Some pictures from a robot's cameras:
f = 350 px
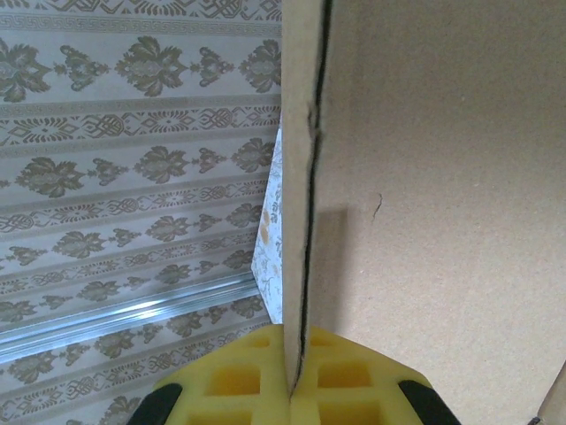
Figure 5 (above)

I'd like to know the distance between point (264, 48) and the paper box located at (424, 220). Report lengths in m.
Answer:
0.362 m
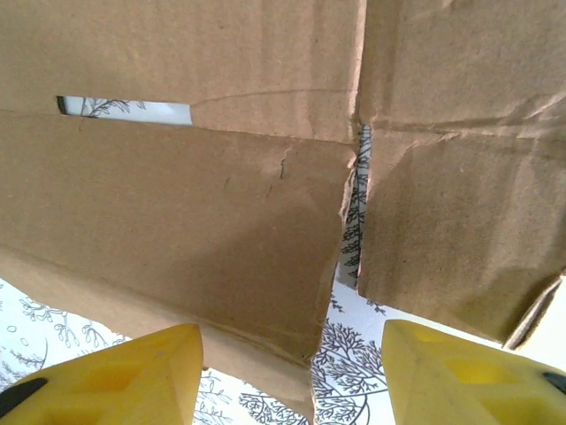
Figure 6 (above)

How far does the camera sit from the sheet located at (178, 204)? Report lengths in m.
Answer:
0.106 m
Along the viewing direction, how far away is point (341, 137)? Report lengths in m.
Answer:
0.088 m
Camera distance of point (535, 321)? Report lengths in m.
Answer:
0.082 m
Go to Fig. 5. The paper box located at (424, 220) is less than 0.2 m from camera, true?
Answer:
yes
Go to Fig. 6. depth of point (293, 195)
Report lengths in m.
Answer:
0.095 m
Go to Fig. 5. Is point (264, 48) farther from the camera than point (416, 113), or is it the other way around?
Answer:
point (264, 48)
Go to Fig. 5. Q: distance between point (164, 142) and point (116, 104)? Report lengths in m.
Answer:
0.078 m
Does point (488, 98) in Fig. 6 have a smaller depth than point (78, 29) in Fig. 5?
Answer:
yes
